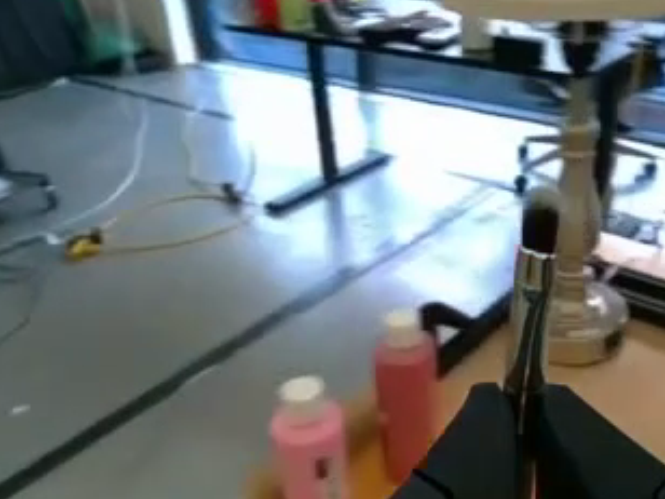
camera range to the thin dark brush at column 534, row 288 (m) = 0.09
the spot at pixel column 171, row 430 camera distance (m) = 1.95
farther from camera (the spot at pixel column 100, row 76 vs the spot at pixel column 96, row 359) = spot at pixel column 100, row 76
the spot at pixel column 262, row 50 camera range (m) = 4.92
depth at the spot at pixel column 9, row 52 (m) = 4.75
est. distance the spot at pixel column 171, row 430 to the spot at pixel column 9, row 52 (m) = 3.60
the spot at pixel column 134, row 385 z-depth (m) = 2.15
